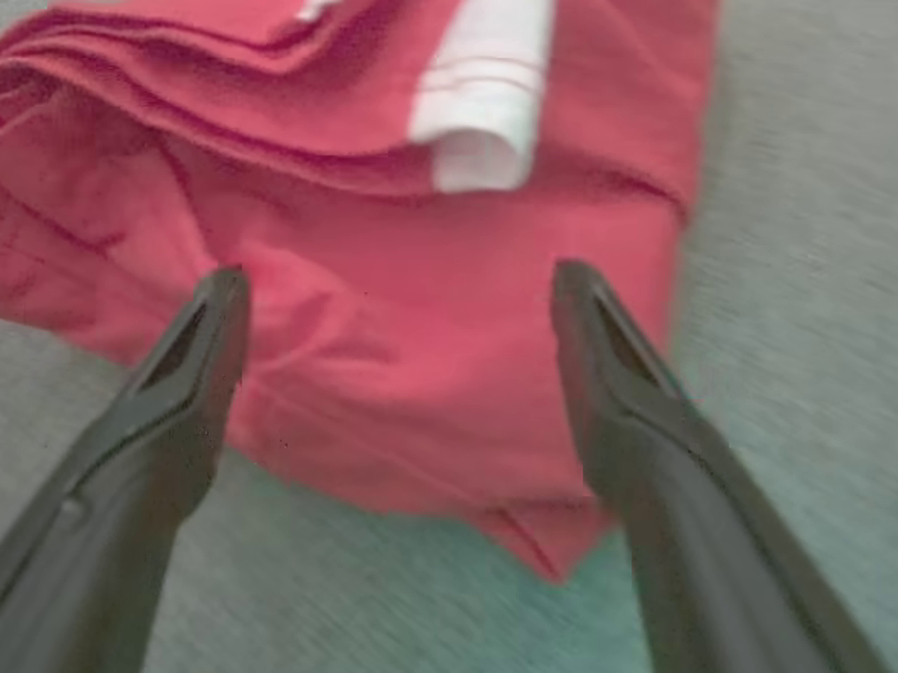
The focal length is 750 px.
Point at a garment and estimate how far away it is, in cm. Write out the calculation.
Position in the image: (378, 116)
Edge pixels: (89, 3), (682, 228)
Span in pixels = sqrt((682 - 89)**2 + (228 - 3)**2) = 634 px
Physical span ~ 12.2 cm
Depth = focal length * physical span / span in pixels = 750 * 12.2 / 634 = 14.4 cm
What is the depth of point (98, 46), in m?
0.140
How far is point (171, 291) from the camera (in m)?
0.142
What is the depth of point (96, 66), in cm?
14.2
